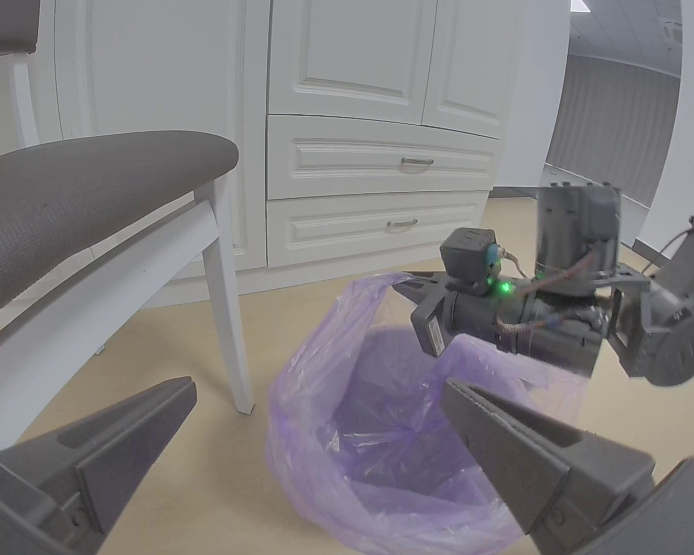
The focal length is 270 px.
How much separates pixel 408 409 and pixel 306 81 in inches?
23.17

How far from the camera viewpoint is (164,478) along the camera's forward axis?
0.307 meters

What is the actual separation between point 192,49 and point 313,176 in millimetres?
356

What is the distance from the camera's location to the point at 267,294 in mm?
708

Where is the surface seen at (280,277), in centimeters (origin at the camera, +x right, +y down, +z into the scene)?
(-17.6, 0.1, 71.0)

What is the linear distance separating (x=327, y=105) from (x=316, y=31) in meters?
0.152

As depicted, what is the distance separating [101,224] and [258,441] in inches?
16.93

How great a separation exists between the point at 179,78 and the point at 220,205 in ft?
1.131

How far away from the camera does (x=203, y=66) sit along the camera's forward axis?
34.9 cm

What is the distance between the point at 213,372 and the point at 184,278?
0.238 meters

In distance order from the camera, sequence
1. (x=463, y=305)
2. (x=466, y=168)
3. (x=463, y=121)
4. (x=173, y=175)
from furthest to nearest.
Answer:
1. (x=466, y=168)
2. (x=463, y=121)
3. (x=463, y=305)
4. (x=173, y=175)

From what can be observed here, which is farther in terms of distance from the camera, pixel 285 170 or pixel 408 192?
pixel 408 192

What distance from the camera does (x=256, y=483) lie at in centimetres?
34.2

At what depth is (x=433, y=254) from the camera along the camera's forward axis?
95.7cm

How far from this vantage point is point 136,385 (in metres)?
0.417

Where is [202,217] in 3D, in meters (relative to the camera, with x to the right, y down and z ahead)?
(-0.126, -0.051, 0.213)

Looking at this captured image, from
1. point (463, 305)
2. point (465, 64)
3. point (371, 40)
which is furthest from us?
point (465, 64)

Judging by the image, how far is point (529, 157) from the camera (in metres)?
1.798

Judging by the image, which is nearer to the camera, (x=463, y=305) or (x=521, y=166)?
(x=463, y=305)

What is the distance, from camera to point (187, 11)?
0.277 metres

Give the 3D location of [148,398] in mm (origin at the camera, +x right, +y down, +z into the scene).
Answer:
(-60, 39, 68)

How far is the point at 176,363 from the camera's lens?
0.483 metres

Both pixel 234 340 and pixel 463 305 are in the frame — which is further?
pixel 234 340
